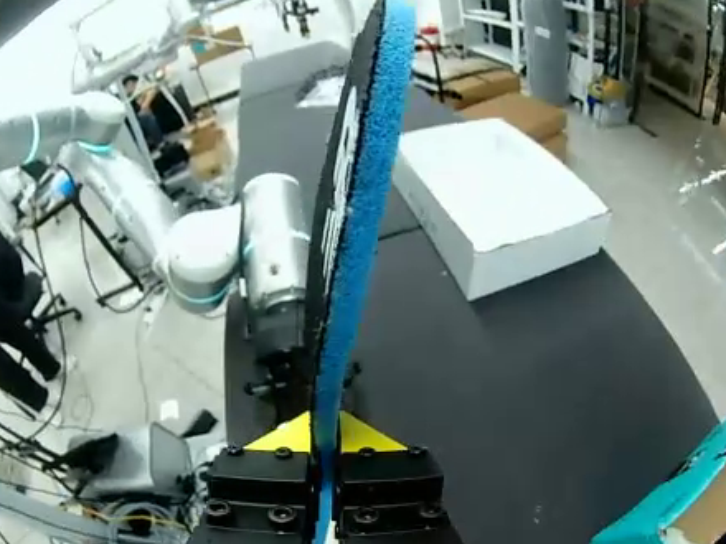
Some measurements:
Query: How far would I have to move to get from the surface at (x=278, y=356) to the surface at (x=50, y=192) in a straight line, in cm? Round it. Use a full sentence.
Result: The surface at (x=278, y=356) and the surface at (x=50, y=192) sit about 184 cm from each other.
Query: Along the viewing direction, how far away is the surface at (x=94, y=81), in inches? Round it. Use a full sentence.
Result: Seen from the camera, the surface at (x=94, y=81) lies at a depth of 44 in.
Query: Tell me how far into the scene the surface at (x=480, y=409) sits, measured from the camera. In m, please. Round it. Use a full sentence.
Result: The camera is separated from the surface at (x=480, y=409) by 0.40 m.
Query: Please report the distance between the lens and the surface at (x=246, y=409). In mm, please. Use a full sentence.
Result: The distance from the camera to the surface at (x=246, y=409) is 450 mm.
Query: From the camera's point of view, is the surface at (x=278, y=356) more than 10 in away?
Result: Yes.
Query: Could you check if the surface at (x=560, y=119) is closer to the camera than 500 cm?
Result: Yes.
